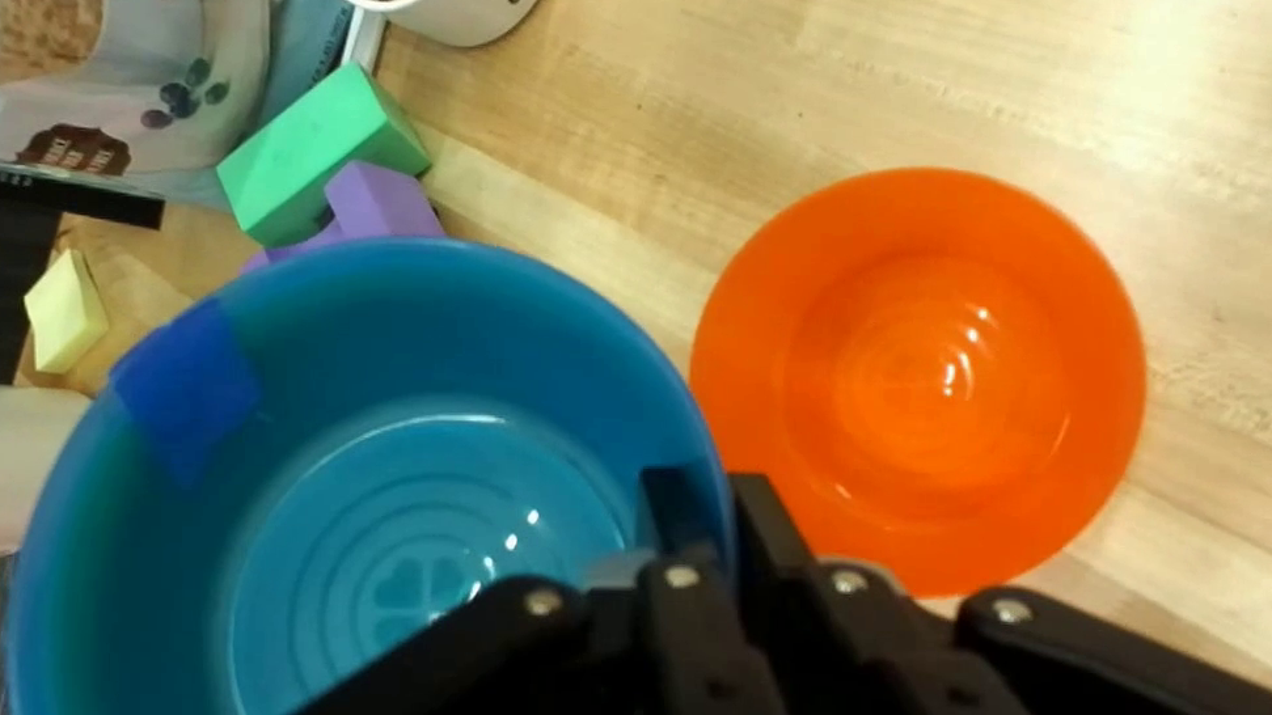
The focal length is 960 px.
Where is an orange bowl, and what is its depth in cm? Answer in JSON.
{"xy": [925, 367], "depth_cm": 31.1}
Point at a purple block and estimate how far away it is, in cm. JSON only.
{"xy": [384, 202], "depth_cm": 36.4}
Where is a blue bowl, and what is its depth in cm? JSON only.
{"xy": [394, 523], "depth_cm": 20.3}
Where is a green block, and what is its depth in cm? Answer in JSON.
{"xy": [324, 155], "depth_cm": 38.0}
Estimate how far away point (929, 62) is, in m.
0.310
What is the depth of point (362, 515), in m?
0.205
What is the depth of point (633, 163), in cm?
36.9
